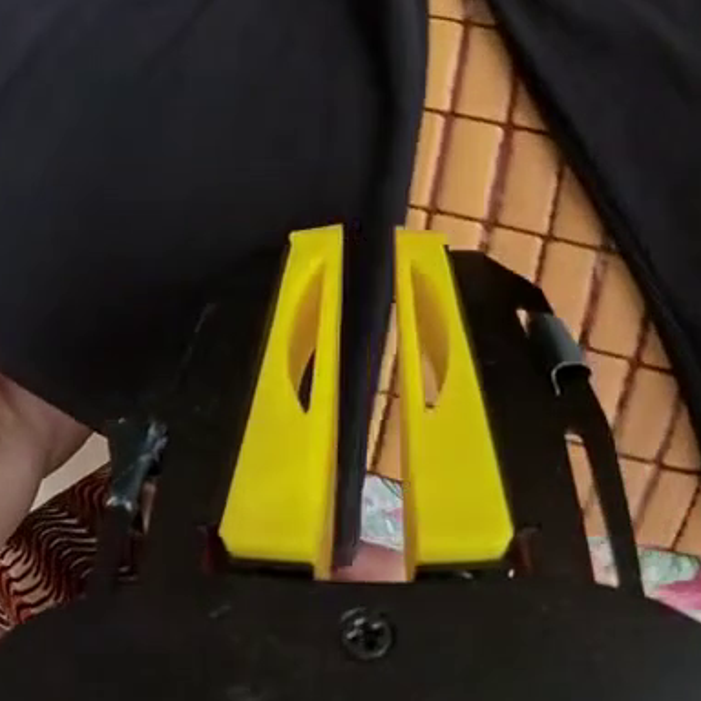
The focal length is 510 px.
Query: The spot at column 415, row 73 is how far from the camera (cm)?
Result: 22.0 centimetres.
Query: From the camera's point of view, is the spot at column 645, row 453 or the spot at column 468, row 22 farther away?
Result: The spot at column 645, row 453.
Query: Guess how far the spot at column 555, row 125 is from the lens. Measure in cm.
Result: 21.3 centimetres.
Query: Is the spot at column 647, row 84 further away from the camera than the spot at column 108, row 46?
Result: No.
